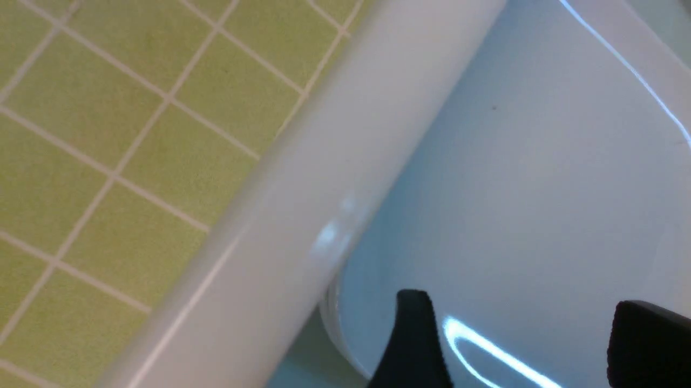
How far away does the point at <623, 259> sit from the point where this was shot?
11.3 inches
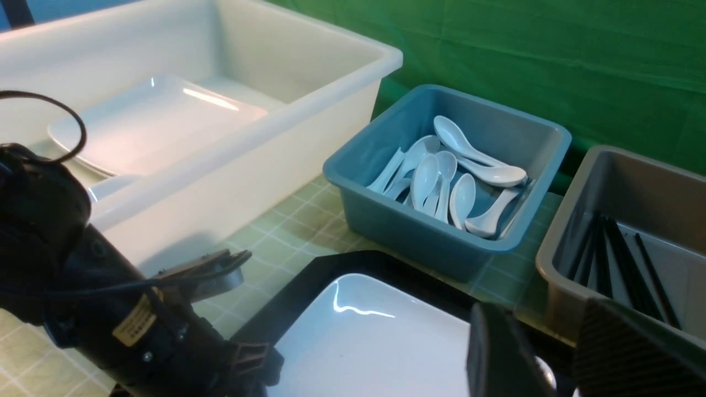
How far away does the point at <213, 73> sit from the point where this was shot?
36.3 inches
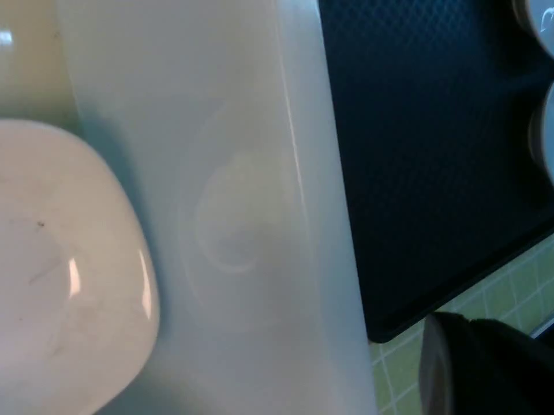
How far away does the point at <298, 281> sit from the point where this was shot?
6.5 inches
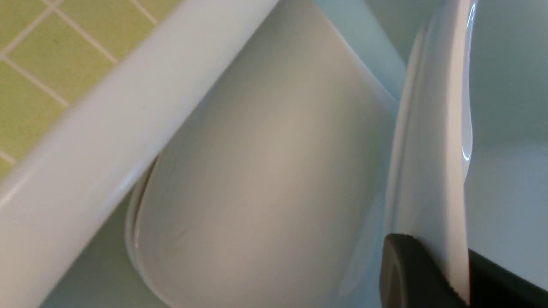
How far away does the point at <290, 12> sit from the point where this was shot?
11.9 inches
